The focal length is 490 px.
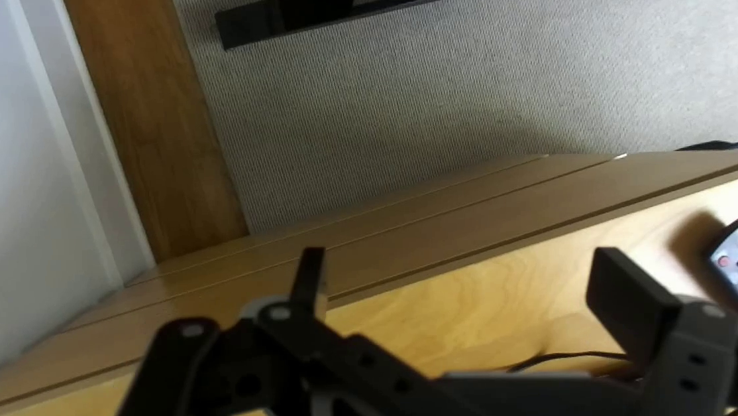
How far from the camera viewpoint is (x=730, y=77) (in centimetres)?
120.3

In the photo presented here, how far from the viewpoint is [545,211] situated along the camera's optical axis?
19.21 inches

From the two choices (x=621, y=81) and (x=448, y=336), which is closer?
(x=448, y=336)

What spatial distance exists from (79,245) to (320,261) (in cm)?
82.1

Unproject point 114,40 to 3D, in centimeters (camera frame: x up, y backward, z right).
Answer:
(36.4, -105.3, -55.2)

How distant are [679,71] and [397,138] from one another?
70.2 centimetres

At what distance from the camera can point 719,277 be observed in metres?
0.390

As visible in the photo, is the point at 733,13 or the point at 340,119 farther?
the point at 733,13

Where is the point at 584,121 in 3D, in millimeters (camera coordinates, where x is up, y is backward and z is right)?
(207, -1170, 513)

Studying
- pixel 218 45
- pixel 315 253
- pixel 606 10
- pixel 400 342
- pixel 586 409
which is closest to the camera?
pixel 586 409

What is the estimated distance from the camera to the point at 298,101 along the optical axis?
1100 millimetres

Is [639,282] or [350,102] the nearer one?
[639,282]

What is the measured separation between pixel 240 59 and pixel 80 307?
1.991ft

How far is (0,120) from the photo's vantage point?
0.708m

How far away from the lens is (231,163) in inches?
43.16

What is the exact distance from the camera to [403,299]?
15.23 inches

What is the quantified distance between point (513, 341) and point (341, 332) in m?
0.142

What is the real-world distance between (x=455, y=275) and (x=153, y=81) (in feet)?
3.050

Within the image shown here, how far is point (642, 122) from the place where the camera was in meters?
1.187

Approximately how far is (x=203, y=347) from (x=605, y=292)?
0.383 ft

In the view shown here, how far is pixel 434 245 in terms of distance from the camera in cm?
48.6

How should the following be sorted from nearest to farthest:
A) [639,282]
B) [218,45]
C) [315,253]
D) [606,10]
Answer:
1. [639,282]
2. [315,253]
3. [218,45]
4. [606,10]

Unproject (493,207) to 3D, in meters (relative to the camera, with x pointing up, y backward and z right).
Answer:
(0.001, -0.588, 0.150)
